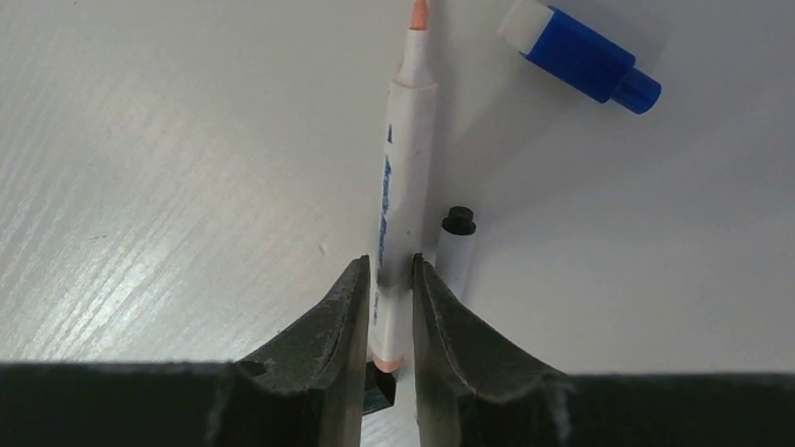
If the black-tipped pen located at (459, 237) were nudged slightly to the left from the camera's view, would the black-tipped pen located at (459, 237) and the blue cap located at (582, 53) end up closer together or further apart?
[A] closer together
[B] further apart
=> [B]
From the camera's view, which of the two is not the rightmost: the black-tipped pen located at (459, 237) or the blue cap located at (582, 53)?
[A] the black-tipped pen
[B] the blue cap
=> [A]
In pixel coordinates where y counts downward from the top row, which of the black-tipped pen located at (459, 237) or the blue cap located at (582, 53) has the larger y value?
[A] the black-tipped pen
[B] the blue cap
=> [A]
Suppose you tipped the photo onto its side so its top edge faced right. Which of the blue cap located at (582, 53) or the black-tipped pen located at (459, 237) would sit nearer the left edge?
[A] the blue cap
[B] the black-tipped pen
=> [B]
